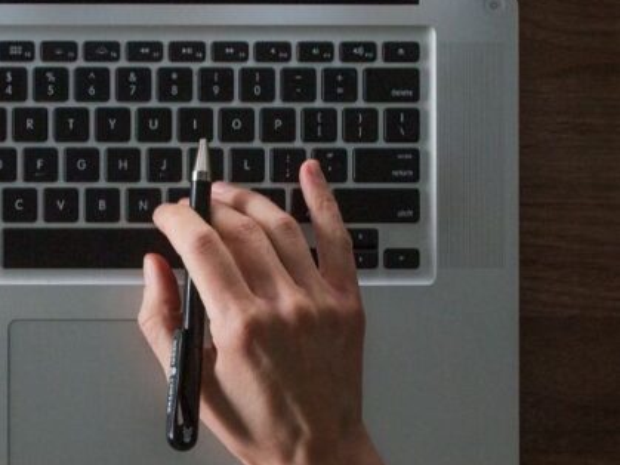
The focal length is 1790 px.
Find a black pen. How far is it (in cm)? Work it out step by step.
Position in the image: (188, 333)
Edge pixels: (179, 449), (203, 138)
Span in pixels = sqrt((203 - 179)**2 + (449 - 138)**2) = 312 px
Real span ~ 13.4 cm
Distance = focal length * real span / span in pixels = 1790 * 13.4 / 312 = 76.9 cm
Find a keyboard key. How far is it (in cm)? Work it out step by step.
Position in the image: (83, 249)
Edge pixels: (3, 249), (170, 248)
Span in pixels = sqrt((170 - 3)**2 + (249 - 248)**2) = 167 px
Real span ~ 7.7 cm
Distance = focal length * real span / span in pixels = 1790 * 7.7 / 167 = 82.5 cm
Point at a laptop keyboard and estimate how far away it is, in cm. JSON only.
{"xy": [111, 144], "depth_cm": 82.3}
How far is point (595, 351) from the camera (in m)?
0.85
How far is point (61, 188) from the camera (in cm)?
82.1
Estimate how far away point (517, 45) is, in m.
0.83
